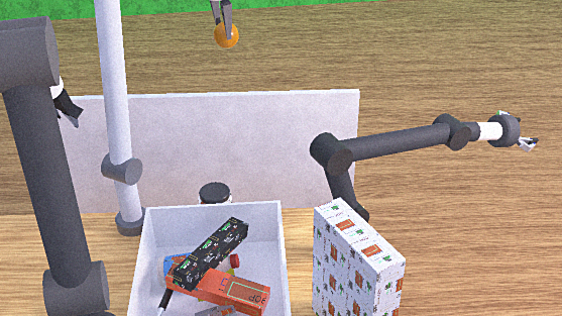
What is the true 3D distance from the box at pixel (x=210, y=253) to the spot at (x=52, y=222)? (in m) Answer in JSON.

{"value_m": 0.33}

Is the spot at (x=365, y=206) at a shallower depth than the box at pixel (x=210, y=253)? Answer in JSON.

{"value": false}

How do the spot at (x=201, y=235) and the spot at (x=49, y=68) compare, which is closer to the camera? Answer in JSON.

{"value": "spot at (x=49, y=68)"}

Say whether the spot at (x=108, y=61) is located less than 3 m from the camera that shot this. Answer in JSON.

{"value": true}

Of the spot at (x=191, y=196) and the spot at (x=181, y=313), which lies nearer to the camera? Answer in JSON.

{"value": "spot at (x=181, y=313)"}

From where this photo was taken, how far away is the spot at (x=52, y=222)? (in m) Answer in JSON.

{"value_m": 1.02}

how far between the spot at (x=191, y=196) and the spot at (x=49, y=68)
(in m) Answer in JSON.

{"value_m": 0.98}

